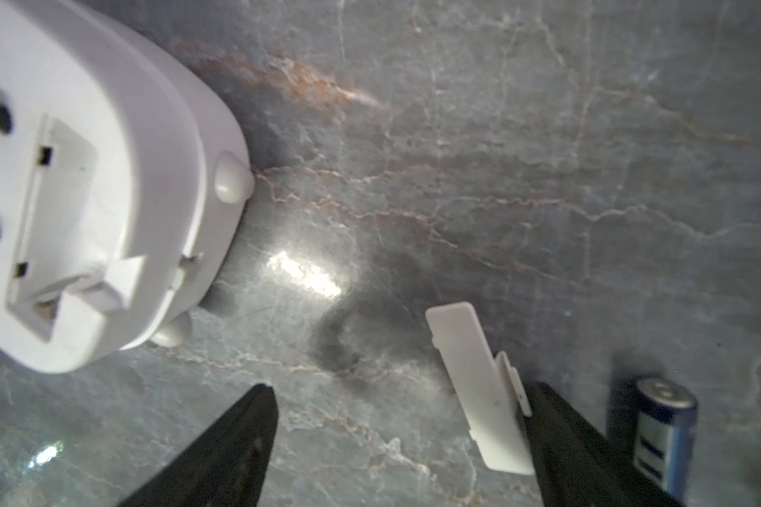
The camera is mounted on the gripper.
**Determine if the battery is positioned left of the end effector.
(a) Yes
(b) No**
b

